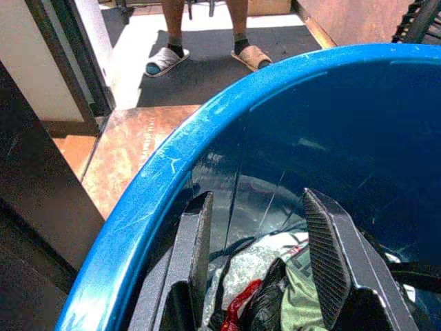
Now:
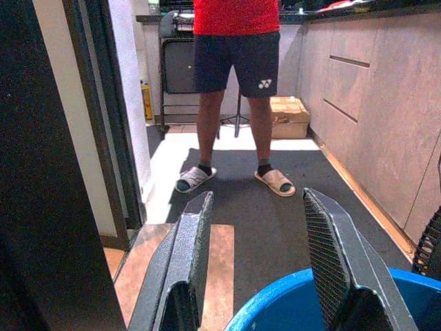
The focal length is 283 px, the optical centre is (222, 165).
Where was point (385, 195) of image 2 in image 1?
hidden
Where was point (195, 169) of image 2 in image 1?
[164, 50]
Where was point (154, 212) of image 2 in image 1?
[123, 97]
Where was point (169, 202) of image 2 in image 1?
[139, 87]
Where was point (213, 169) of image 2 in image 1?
[186, 51]
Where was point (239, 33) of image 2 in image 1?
out of view
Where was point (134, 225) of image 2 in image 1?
[101, 111]
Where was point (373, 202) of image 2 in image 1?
hidden
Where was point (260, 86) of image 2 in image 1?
out of view
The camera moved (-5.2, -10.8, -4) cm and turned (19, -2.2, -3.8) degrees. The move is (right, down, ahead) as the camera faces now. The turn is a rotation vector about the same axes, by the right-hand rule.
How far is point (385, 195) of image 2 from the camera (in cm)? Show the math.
Match in image 1: hidden, so can't triangulate
Estimated depth: about 109.0 cm
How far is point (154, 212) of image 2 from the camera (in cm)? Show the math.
Match in image 1: (123, 97)
Lens distortion: small
Corrected for the turn = (123, 97) rotated by (-19, 2.2, 3.8) degrees = (139, 187)
Shift in y = 187 - 212 = -25 px
Pixels from centre = 187 - 165 = 22 px
Depth = (focal length * move down - pixels from centre * move ahead) / shift = (283 * (-10.8) - 22 * (-4)) / (-25) = (-3056.4 - (-88)) / (-25) = -2968.4 / (-25) = 118.7 cm
